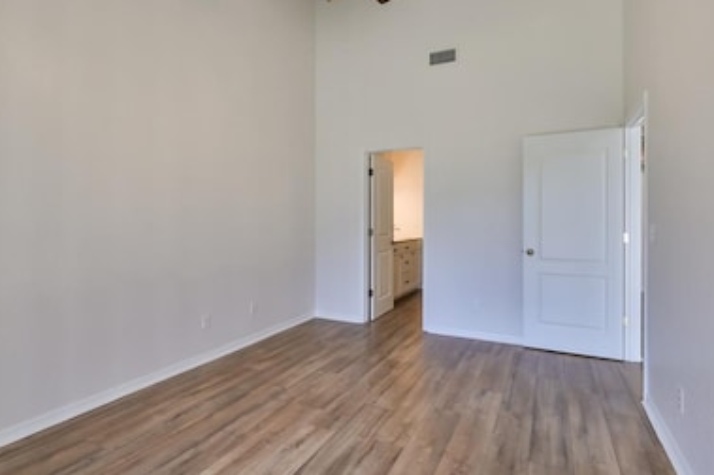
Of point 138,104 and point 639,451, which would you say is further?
point 138,104

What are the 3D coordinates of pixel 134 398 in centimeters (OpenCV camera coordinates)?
(-165, 117, 304)

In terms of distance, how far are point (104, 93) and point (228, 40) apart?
1.45 metres

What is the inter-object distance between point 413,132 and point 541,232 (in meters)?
1.70

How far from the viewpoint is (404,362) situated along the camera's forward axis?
386 cm

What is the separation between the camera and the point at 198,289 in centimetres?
368

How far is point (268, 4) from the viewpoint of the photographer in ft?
14.1

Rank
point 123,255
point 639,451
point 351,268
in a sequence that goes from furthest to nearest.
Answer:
point 351,268 → point 123,255 → point 639,451

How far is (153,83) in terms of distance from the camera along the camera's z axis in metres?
3.18

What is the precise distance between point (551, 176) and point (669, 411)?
2.21 meters

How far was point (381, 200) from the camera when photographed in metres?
5.39

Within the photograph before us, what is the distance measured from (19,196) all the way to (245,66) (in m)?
2.40

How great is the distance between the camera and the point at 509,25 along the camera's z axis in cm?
417

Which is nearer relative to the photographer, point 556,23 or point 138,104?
point 138,104

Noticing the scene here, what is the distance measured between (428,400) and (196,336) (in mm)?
2045

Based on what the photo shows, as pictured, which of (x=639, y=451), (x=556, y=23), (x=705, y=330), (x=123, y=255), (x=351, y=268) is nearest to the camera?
(x=705, y=330)

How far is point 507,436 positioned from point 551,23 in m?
3.65

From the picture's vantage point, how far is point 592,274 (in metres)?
3.99

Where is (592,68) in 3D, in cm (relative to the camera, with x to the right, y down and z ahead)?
(215, -157, 390)

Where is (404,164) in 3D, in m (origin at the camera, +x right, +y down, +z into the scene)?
(0.82, -1.36, 7.60)

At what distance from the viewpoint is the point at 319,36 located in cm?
504

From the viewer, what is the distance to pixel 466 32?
14.3 feet

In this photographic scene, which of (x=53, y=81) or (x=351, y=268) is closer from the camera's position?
(x=53, y=81)
